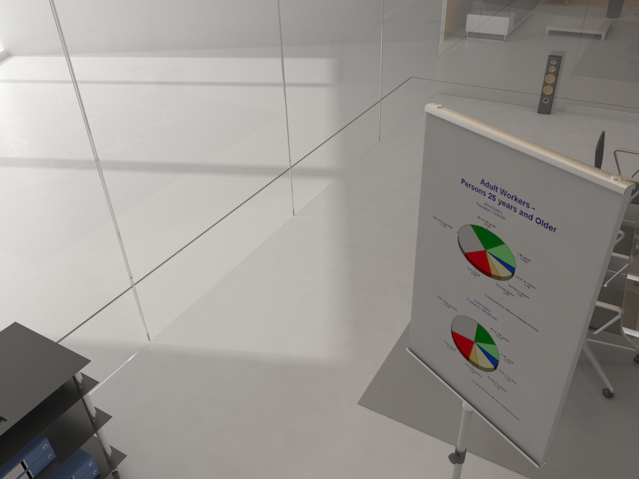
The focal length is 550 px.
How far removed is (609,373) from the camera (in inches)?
137

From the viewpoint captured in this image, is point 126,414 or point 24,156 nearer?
point 24,156

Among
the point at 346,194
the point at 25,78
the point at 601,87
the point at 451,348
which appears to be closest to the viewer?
the point at 451,348

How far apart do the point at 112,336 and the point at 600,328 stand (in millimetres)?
2955

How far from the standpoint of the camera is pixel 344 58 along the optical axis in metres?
5.26

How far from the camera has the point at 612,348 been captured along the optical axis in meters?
3.55

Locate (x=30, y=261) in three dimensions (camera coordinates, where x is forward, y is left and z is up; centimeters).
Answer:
(288, 150, -12)

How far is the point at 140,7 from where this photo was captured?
3.06m

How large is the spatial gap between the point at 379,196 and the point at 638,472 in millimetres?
3207

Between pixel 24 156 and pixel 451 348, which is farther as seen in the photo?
pixel 24 156

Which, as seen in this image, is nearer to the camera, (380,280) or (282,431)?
(282,431)

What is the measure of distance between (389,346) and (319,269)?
1000mm

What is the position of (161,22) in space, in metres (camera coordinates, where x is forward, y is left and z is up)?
(3.23, 0.92, 1.26)

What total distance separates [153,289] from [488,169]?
276cm

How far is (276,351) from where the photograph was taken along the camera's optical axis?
3751 mm

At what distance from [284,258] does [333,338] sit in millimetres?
1039

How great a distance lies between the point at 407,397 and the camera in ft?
11.1

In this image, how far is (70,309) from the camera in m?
3.19

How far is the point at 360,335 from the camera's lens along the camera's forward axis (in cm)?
385

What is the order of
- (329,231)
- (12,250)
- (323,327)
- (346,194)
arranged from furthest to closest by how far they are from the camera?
(346,194) > (329,231) > (323,327) > (12,250)

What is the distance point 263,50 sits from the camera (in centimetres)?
413

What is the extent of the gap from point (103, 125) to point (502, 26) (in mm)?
5594

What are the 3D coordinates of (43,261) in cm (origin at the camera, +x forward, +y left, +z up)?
(295, 147, -12)
